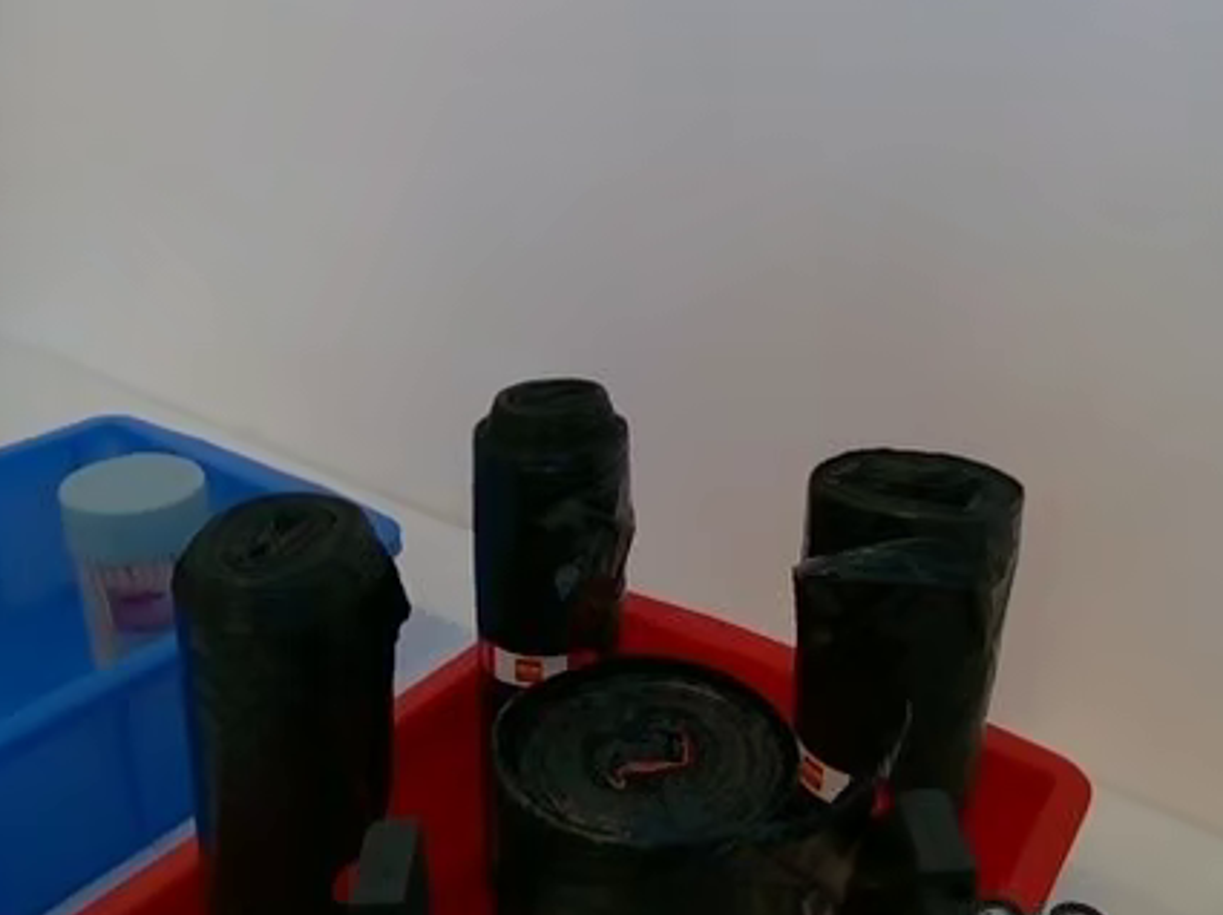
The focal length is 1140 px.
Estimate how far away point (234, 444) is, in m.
0.65
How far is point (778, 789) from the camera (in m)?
0.16
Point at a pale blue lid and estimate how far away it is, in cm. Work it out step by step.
Location: (133, 507)
Opposite edges: (63, 516), (206, 500)
Apparent size = sqrt((206 - 63)^2 + (516 - 500)^2) = 144 px
Real size: about 4.7 cm
Depth = focal length * real size / apparent size = 1140 * 4.7 / 144 = 37.2 cm
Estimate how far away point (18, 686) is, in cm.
43.3
